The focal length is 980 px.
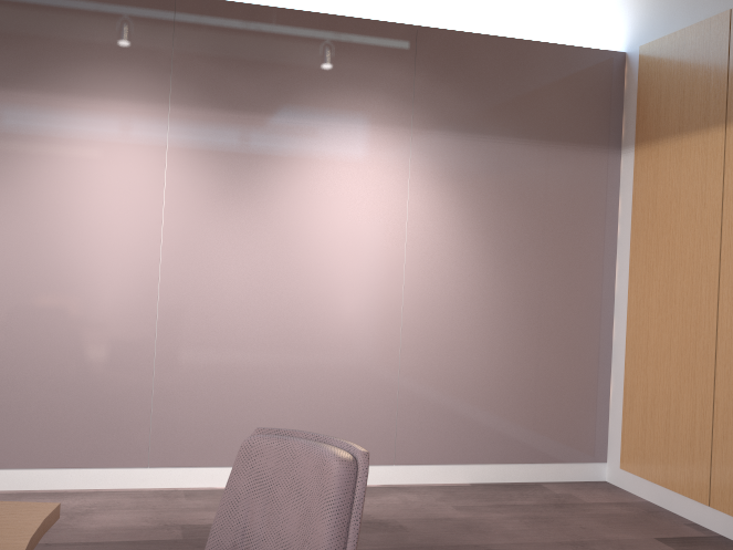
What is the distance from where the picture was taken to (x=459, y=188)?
6558 millimetres

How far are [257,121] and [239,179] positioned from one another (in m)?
0.39

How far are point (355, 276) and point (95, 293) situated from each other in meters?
1.60

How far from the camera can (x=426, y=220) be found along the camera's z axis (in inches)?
256

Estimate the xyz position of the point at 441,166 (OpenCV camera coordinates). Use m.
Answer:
(0.50, -0.73, 6.53)

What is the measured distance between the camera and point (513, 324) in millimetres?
6666

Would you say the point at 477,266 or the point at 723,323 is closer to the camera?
the point at 723,323

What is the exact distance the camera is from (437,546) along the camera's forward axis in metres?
5.07

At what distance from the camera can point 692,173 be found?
19.4 feet

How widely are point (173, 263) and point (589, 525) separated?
2942 mm

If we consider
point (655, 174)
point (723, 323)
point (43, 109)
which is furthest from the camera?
point (655, 174)

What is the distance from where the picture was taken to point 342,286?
6385 millimetres

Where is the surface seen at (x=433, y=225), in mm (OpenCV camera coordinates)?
(451, -332, 6519)

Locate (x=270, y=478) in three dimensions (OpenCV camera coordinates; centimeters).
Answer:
(-25, 54, 262)

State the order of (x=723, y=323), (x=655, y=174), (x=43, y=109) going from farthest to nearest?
1. (x=655, y=174)
2. (x=43, y=109)
3. (x=723, y=323)

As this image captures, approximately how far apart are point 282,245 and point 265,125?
0.76m

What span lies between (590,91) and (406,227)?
166 centimetres

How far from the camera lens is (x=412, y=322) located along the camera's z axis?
650 centimetres

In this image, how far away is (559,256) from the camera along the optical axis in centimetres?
674

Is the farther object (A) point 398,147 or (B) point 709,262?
(A) point 398,147

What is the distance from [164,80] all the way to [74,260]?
122cm

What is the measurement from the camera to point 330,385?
6.37 m

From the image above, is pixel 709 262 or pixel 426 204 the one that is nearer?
pixel 709 262
